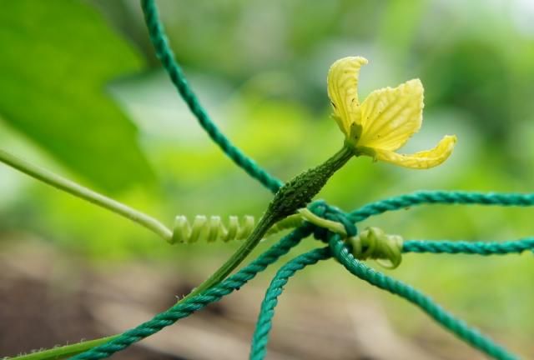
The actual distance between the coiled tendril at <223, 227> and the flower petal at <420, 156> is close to 0.046 m.
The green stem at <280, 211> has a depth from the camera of 0.191 m.
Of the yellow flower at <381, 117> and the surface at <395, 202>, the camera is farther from the surface at <395, 202>.
